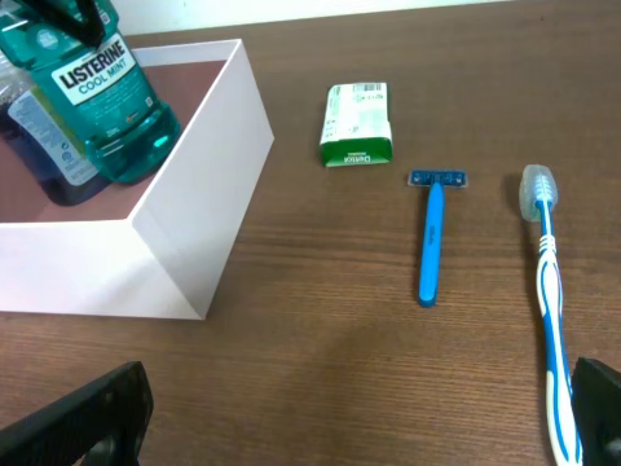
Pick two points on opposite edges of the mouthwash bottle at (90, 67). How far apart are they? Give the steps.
True size ≈ 6.2 cm
Edges: (50, 100), (123, 41)
Apparent size = √((123 - 50)² + (100 - 41)²) = 94 px
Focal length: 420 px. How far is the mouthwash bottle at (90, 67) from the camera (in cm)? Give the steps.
Distance from the camera = focal length · true size / apparent size = 420 · 6.2 / 94 = 27.7 cm
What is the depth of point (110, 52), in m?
0.28
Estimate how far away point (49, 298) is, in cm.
26.0
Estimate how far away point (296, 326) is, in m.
0.25
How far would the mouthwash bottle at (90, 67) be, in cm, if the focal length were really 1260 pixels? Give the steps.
Distance from the camera = focal length · true size / apparent size = 1260 · 6.2 / 94 = 83.1 cm
